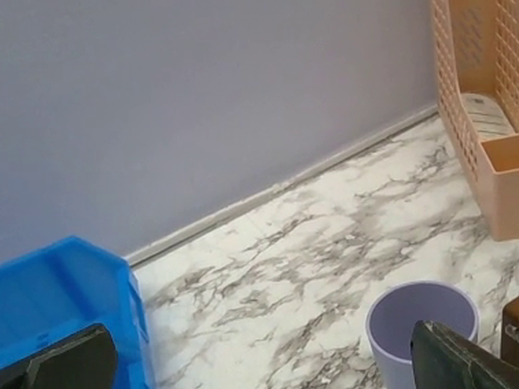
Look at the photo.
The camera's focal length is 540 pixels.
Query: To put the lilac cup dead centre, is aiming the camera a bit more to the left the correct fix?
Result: no
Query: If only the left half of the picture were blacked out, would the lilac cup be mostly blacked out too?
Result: no
